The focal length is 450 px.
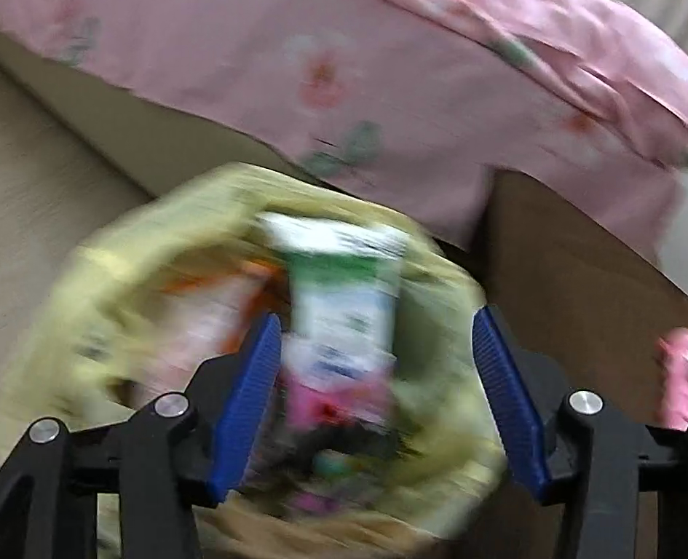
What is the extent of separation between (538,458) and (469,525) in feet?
0.524

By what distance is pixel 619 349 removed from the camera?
27.7 cm

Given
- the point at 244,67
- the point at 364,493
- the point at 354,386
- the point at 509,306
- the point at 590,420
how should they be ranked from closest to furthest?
the point at 590,420, the point at 364,493, the point at 354,386, the point at 509,306, the point at 244,67

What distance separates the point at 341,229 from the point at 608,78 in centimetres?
37.3

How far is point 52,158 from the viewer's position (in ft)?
2.629

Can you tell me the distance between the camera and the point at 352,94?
520 mm

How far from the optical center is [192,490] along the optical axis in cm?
6.9

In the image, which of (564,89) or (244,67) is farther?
(244,67)

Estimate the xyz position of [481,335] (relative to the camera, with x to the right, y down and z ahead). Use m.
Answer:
(0.035, 0.015, 0.112)

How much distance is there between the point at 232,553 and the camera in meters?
0.136

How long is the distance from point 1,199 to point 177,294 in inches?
31.41

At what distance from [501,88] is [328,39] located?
0.219m

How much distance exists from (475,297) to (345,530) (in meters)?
0.161

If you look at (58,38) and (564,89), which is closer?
(564,89)

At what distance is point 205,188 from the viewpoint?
23.5 centimetres

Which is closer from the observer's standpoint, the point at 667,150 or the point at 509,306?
the point at 509,306

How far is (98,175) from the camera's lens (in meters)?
0.828

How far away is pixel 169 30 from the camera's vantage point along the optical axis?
22.49 inches

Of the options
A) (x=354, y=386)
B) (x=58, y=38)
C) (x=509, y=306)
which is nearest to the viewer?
(x=354, y=386)

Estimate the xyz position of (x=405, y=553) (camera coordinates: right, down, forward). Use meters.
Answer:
(0.022, 0.114, 0.158)

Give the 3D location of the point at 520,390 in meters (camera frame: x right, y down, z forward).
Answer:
(0.036, 0.024, 0.086)

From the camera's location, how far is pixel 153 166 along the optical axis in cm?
75.8

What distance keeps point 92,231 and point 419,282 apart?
2.351ft
